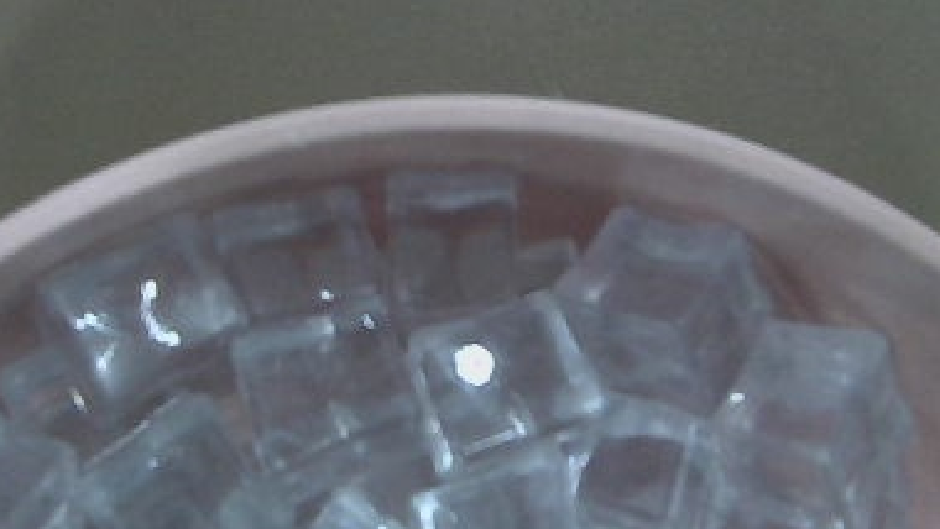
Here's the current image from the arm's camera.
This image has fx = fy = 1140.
How about the ice located at (500, 372), does it exceed 1.4 cm across?
Answer: yes
